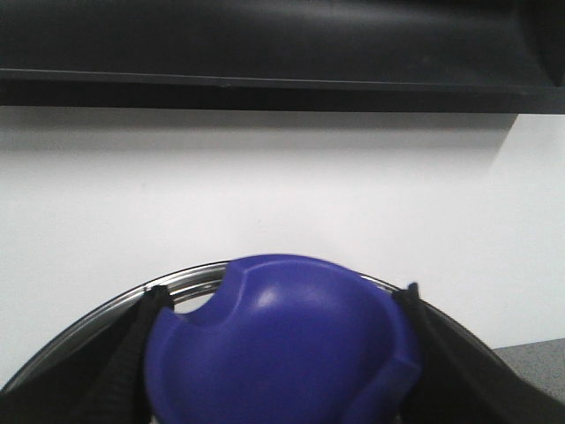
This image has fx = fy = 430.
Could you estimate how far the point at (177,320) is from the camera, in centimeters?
Around 9.7 centimeters
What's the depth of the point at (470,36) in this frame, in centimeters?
Around 37.2 centimeters
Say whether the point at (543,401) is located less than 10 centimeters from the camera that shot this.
Yep
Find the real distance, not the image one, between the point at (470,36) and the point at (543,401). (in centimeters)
Around 36.8 centimeters
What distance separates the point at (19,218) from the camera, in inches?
Around 13.8 inches
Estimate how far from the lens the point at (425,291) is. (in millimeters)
Around 477 millimeters
